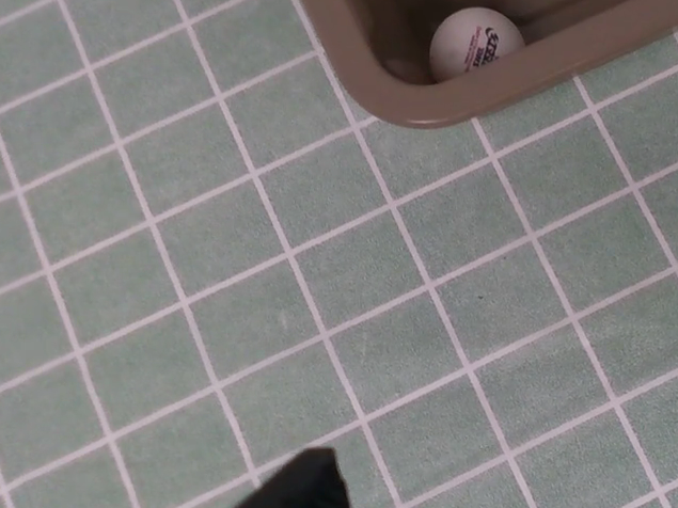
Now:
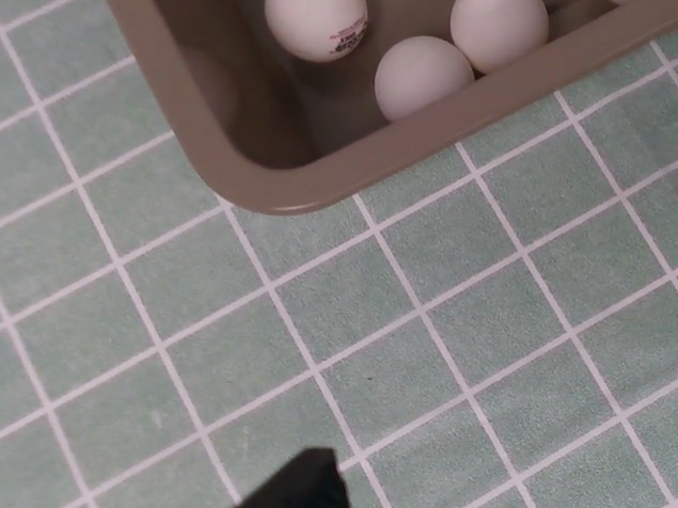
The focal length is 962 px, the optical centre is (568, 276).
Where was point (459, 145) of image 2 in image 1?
[577, 80]
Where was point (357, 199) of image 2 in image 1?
[477, 126]
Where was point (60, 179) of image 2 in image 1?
[203, 93]
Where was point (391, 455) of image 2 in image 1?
[496, 370]
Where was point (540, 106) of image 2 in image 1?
[659, 46]
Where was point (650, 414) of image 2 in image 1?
out of view
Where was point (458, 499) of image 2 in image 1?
[558, 417]
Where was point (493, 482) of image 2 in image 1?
[592, 403]
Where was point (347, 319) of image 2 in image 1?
[462, 240]
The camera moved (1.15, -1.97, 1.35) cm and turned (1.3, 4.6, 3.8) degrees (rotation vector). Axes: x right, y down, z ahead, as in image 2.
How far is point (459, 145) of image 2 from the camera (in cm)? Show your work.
Same point in image 1: (577, 80)
Lens distortion: small
Corrected for the turn = (577, 80) rotated by (-1.3, -4.6, -3.8) degrees = (488, 104)
Parallax in y = 104 - 145 = -41 px
Pixels from centre = 104 - 276 = -172 px
Depth = (focal length · move down - pixels from centre · move ahead) / parallax = (962 · (-1.97) - (-172) · 1.35) / (-41) = (-1895.14 - (-232.2)) / (-41) = -1662.94 / (-41) = 40.6 cm
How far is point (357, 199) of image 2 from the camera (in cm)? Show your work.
Same point in image 1: (477, 126)
Lens distortion: small
Corrected for the turn = (477, 126) rotated by (-1.3, -4.6, -3.8) degrees = (390, 156)
Parallax in y = 156 - 199 = -43 px
Pixels from centre = 156 - 276 = -120 px
Depth = (focal length · move down - pixels from centre · move ahead) / parallax = (962 · (-1.97) - (-120) · 1.35) / (-43) = (-1895.14 - (-162)) / (-43) = -1733.14 / (-43) = 40.3 cm
